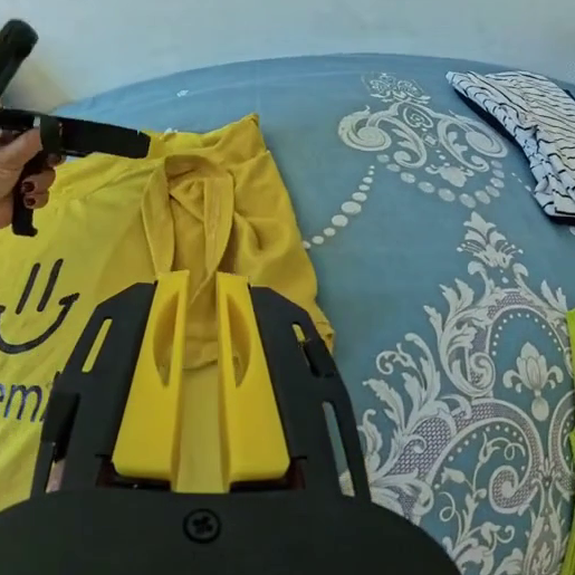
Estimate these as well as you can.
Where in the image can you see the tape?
The camera can't see the tape from here.
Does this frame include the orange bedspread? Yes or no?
no
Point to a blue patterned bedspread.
(446, 276)
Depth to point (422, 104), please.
Approximately 0.456 m.
